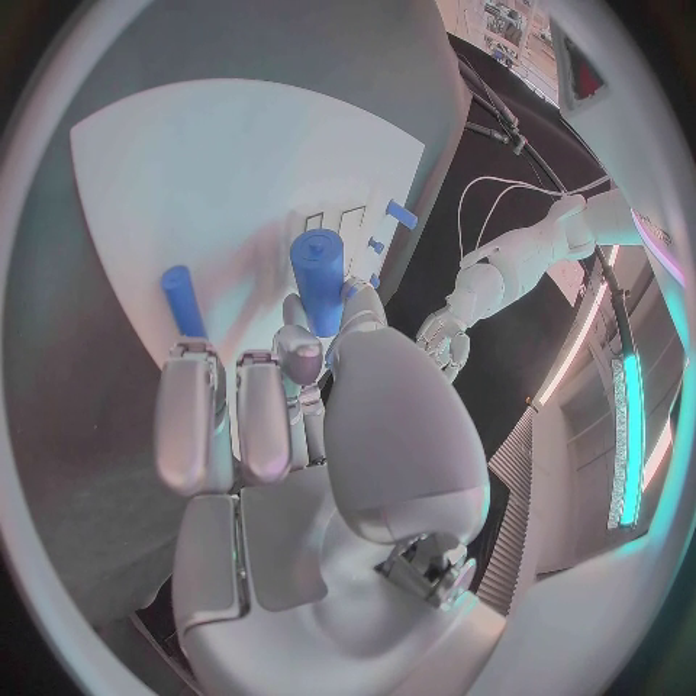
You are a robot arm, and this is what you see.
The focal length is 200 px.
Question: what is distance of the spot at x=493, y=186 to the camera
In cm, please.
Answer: 48.2 cm

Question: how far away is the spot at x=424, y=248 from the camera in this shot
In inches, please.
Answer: 29.2 in

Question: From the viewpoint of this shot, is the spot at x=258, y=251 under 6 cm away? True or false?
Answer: False

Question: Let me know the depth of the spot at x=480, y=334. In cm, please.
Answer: 85.2 cm

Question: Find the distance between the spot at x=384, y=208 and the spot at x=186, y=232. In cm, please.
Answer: 23.9 cm

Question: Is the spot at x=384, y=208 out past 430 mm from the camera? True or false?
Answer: False

